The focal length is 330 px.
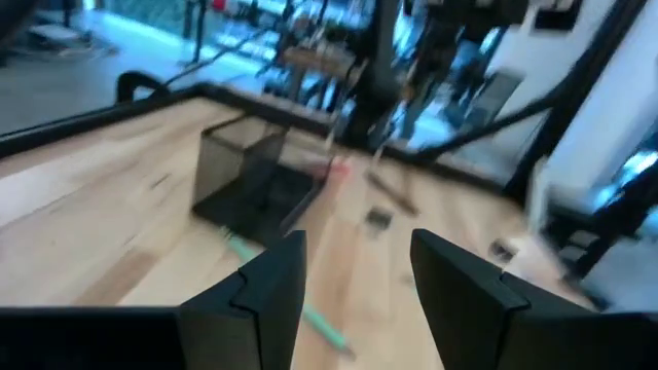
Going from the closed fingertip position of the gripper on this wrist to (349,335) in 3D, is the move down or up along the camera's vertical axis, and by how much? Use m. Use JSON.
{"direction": "down", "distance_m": 0.109}

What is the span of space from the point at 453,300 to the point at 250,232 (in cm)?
31.5

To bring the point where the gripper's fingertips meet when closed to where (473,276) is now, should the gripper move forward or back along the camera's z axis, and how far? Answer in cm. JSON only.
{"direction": "back", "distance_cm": 3.8}

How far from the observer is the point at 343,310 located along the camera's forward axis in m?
0.312

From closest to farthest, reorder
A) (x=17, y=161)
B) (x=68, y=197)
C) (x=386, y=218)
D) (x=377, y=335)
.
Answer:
(x=377, y=335) < (x=68, y=197) < (x=17, y=161) < (x=386, y=218)

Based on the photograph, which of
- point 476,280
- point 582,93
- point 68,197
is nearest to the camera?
point 476,280

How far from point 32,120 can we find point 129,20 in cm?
308.6

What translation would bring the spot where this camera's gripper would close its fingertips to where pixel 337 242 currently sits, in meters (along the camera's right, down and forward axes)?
(-0.002, 0.046, 0.298)

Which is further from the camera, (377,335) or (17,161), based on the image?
(17,161)

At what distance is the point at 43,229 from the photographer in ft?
0.962

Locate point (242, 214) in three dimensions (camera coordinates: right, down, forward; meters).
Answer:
(-0.103, 0.030, 0.386)

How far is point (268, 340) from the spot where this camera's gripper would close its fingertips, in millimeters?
52

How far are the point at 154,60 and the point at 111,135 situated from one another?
157.94 inches

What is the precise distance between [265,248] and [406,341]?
168mm

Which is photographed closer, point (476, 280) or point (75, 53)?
point (476, 280)

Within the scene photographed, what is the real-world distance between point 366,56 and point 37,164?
53.2cm

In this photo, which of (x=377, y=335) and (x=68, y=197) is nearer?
(x=377, y=335)

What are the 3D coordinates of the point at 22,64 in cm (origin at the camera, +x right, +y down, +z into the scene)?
(-251.7, -101.3, 268.8)

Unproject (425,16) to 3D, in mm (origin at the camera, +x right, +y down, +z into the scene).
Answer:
(119, -217, 419)

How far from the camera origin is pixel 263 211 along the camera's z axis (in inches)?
15.87

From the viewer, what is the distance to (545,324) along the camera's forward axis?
0.050 m

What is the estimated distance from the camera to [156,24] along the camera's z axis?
4.327 metres

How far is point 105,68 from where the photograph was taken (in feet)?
10.276

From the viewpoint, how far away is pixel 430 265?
0.090 meters

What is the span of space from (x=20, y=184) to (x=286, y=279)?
401 millimetres

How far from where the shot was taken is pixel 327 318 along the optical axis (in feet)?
0.979

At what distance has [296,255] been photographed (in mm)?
86
